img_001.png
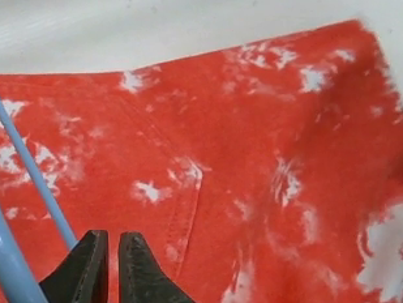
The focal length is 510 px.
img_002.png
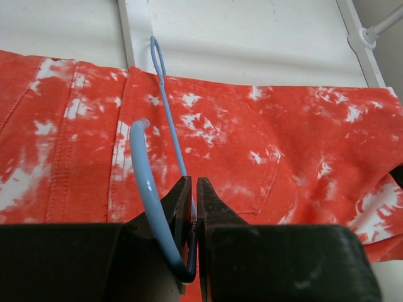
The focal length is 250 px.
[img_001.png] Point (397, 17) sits 471 mm from the camera.
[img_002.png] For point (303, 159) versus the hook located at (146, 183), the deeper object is point (303, 159).
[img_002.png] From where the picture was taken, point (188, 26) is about 345 mm away.
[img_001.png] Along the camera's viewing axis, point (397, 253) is 326 mm out.
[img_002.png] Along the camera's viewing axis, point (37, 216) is 153 mm out.
